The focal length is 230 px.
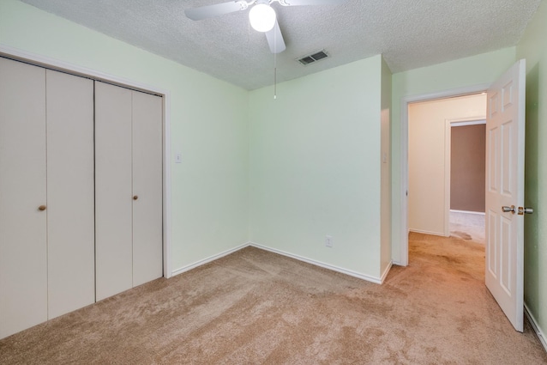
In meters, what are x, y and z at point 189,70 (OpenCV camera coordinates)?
(-0.99, -1.32, 2.72)

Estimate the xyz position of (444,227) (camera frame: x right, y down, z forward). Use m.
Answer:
(3.06, 0.80, 4.12)

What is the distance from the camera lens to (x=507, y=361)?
145cm

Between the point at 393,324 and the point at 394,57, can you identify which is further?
the point at 394,57

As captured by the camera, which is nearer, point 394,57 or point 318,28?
point 318,28

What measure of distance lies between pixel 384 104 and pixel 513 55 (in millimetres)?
1221

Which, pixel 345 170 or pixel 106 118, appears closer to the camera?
pixel 106 118

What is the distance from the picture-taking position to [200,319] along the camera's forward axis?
188 cm

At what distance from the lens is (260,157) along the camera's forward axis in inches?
137

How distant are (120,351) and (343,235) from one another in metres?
2.24

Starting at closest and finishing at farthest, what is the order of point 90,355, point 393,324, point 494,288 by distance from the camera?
point 90,355 < point 393,324 < point 494,288

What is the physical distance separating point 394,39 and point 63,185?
10.4ft

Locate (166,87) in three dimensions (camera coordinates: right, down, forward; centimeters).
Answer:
(-117, -104, 252)

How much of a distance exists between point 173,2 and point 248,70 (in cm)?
123

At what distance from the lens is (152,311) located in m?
1.98

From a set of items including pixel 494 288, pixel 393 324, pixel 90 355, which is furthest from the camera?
pixel 494 288

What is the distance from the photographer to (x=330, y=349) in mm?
1562

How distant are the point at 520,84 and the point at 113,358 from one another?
338cm

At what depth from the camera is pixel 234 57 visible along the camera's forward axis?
245cm

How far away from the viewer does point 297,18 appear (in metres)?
1.81

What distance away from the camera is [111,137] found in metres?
2.20

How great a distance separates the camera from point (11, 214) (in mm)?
1686

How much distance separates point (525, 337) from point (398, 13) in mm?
2538
